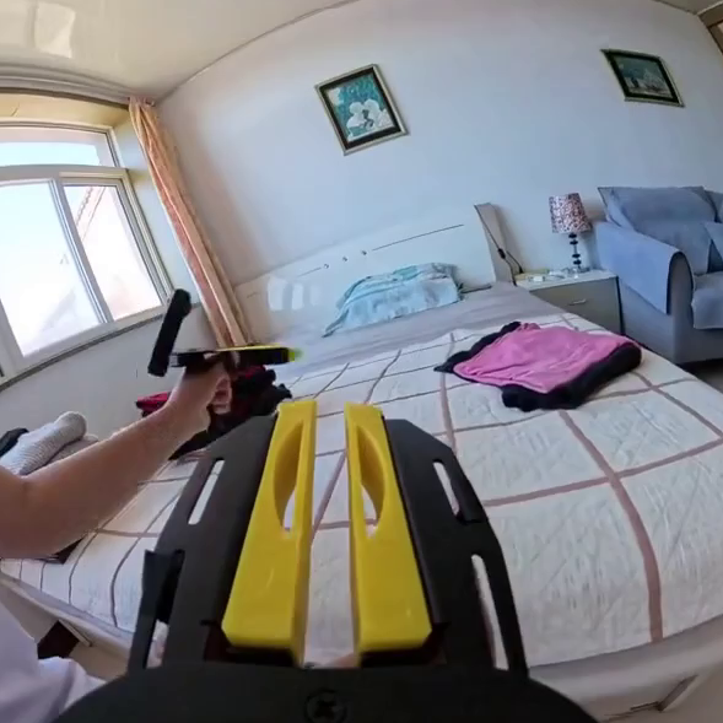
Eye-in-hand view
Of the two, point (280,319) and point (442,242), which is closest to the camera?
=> Point (442,242).
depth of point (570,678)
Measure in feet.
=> ~0.7 feet.
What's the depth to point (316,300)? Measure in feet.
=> ~8.7 feet.
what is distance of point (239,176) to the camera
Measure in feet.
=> ~8.2 feet.
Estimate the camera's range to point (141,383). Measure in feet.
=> ~5.8 feet.
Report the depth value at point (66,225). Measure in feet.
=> ~5.6 feet.
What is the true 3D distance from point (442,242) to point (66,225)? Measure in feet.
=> ~8.2 feet.
